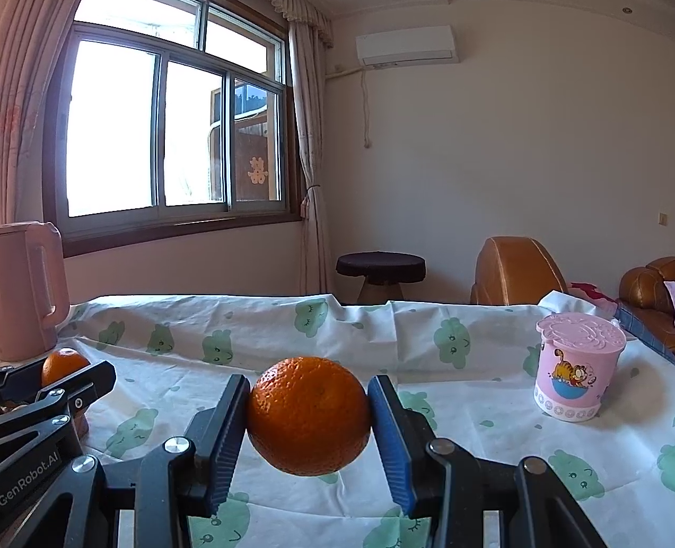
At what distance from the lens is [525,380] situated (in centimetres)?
31.7

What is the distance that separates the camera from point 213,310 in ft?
1.368

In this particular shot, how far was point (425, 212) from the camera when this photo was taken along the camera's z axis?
93.01 inches

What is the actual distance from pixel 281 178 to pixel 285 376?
7.722 feet

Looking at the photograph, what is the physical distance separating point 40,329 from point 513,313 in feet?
2.291

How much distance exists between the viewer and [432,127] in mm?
2217

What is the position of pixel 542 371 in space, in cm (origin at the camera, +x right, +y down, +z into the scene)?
(21.1, 9.3, 27.2)

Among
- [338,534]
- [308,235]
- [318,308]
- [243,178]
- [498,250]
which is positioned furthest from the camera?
[308,235]

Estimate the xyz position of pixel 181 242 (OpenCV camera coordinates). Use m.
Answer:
(-0.761, -0.163, 1.461)

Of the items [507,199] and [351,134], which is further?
[351,134]

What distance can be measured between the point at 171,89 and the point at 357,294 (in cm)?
184.5

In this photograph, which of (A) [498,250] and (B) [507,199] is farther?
(B) [507,199]

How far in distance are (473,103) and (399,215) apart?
42.48 inches

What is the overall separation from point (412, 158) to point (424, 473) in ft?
8.213

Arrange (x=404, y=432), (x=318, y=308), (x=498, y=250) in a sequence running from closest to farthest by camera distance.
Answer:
(x=404, y=432), (x=318, y=308), (x=498, y=250)

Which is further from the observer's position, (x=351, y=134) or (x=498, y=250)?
(x=351, y=134)

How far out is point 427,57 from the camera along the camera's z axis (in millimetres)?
2047

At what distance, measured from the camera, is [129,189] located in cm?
126.2

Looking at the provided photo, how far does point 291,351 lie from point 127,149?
4.690 feet

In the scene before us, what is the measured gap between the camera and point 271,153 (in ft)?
7.416

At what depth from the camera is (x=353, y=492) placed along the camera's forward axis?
0.185 meters

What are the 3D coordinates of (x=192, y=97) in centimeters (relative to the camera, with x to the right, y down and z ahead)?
(-79.6, -103.3, 152.8)

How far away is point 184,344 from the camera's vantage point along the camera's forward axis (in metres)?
0.387
